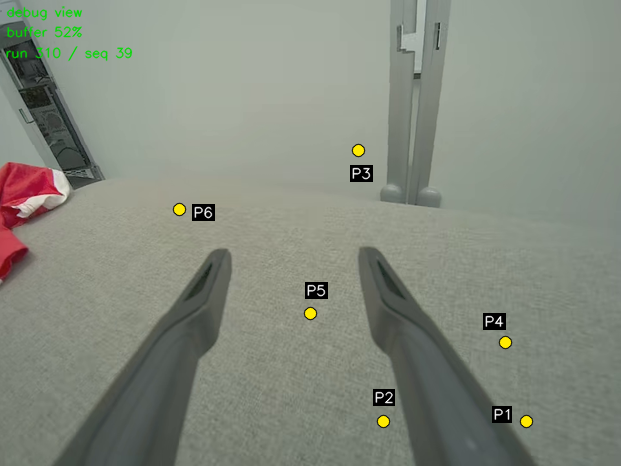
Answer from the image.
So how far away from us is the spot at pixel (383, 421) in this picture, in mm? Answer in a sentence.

Judging by eye, the spot at pixel (383, 421) is 153 mm from the camera.

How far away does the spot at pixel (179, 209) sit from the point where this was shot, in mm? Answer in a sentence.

In camera coordinates, the spot at pixel (179, 209) has a depth of 363 mm.

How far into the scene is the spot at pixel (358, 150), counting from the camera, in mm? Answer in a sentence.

The depth of the spot at pixel (358, 150) is 627 mm.

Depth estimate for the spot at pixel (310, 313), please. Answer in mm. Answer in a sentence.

Seen from the camera, the spot at pixel (310, 313) lies at a depth of 210 mm.

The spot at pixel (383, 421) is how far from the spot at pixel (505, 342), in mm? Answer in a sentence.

The spot at pixel (505, 342) and the spot at pixel (383, 421) sit about 84 mm from each other.

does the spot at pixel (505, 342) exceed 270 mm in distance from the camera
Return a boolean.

false

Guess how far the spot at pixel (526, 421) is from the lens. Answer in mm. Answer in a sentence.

In camera coordinates, the spot at pixel (526, 421) has a depth of 149 mm.

